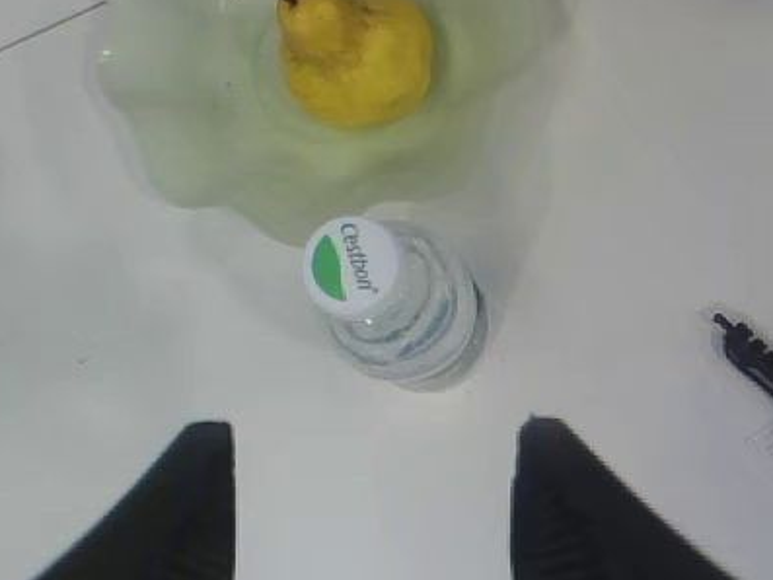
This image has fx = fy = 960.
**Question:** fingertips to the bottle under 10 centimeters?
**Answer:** No.

